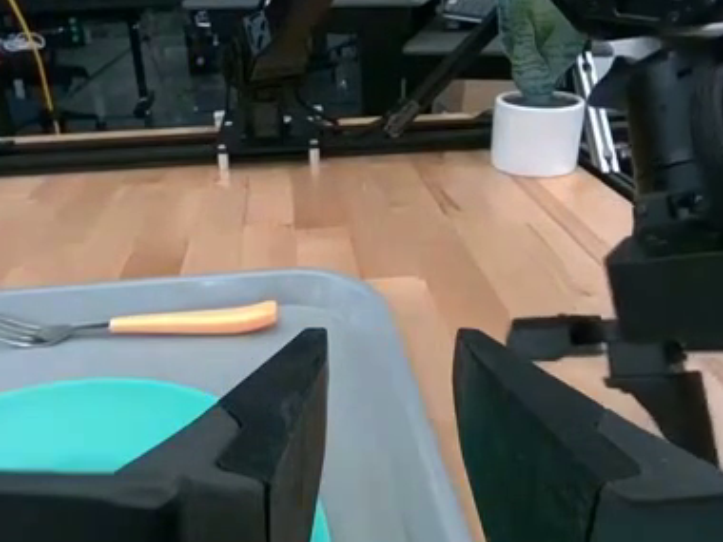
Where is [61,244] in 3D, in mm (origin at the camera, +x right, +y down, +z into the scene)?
(-272, -24, 543)

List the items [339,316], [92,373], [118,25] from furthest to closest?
[118,25], [339,316], [92,373]

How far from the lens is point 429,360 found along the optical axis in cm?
39.3

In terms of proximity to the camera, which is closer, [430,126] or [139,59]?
[430,126]

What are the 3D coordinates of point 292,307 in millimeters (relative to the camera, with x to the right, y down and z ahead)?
(-50, 26, 440)

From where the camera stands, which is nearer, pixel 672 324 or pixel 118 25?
pixel 672 324

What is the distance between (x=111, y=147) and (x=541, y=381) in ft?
2.520

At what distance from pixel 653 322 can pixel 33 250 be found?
49.9cm

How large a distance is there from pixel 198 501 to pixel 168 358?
0.363m

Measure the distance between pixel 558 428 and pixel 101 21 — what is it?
12.029 ft

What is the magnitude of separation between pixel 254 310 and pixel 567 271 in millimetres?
255

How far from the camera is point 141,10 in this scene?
316.5 centimetres

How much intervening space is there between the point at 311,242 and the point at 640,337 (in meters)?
0.344

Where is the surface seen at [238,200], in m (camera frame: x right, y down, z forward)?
(-0.129, -0.074, 0.638)

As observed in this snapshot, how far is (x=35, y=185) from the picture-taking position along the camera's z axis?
0.683 m

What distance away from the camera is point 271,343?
0.404 meters

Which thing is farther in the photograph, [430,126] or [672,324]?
[430,126]

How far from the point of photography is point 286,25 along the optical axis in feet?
1.942

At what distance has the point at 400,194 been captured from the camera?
64.7cm

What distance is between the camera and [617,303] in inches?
9.71

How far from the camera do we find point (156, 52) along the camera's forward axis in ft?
10.896

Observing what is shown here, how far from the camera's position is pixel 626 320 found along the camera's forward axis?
24.5 cm

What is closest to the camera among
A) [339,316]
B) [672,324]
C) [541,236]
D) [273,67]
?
[672,324]
